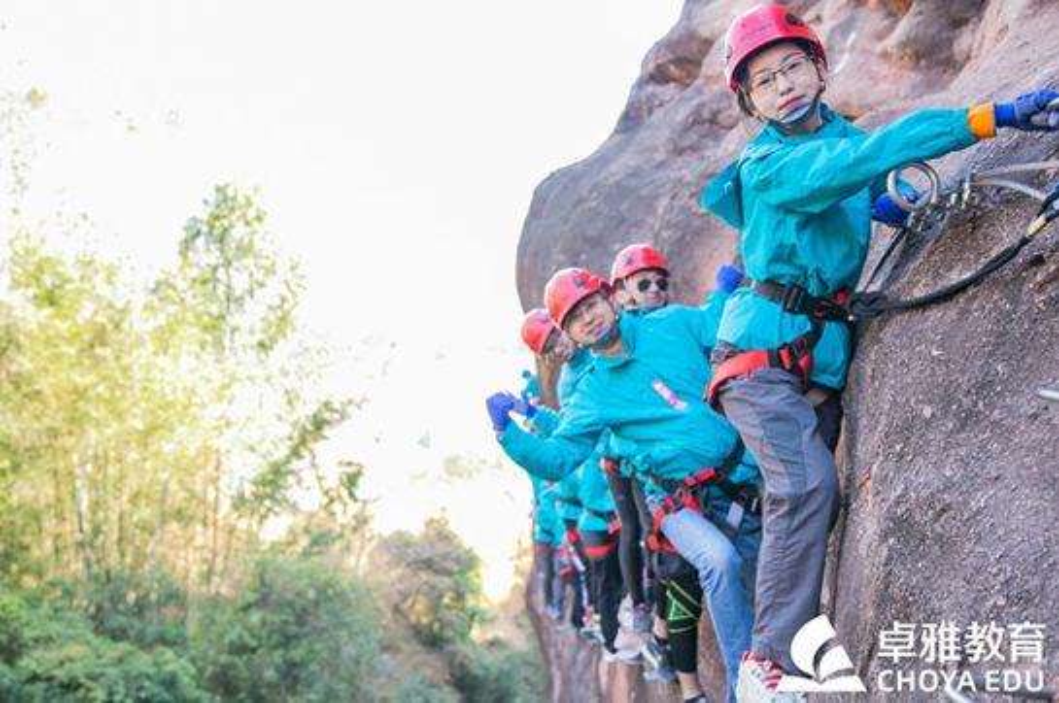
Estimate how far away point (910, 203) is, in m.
2.76
